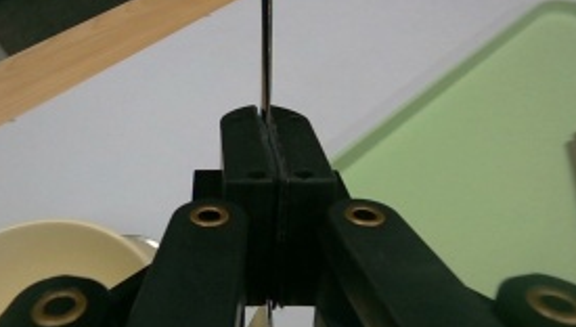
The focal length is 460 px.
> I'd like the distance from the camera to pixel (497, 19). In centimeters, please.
Approx. 46.3 cm.
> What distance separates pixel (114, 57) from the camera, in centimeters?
Approx. 41.4 cm.
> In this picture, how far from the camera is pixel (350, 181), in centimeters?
Approx. 32.3 cm.
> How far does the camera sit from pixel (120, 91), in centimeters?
Approx. 36.0 cm.
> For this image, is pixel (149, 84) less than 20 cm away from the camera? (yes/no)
No.
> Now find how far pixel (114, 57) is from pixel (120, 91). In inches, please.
Approx. 2.9 in.
